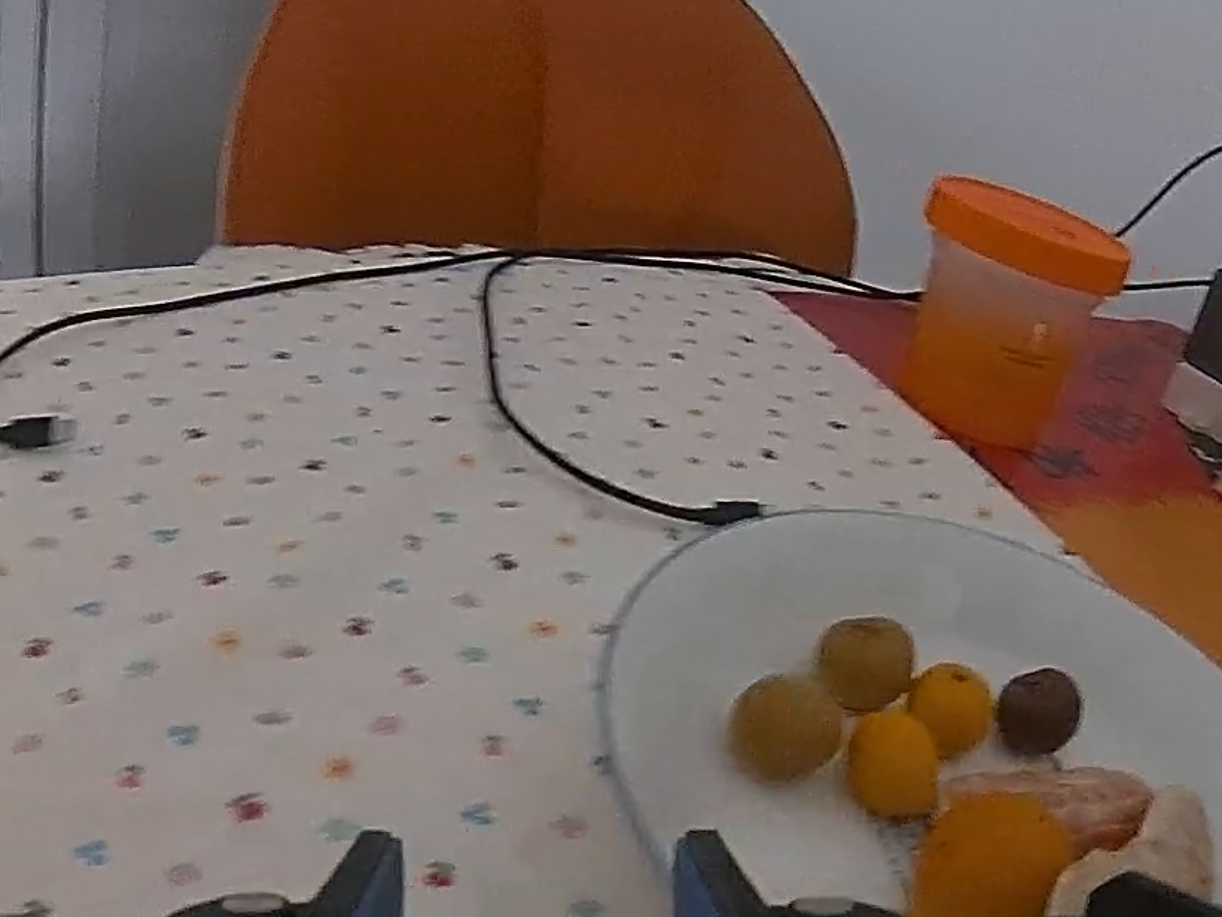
Is the small olive-brown round fruit @ (783,725) less wide than 0.015 m? -> No
How must the small olive-brown round fruit @ (783,725) translate in the camera frame (left/right, up/down, forward/back) to arrive where the white plate @ (743,603) is? Round it. -> Left: 0.01 m, up: 0.03 m, forward: 0.03 m
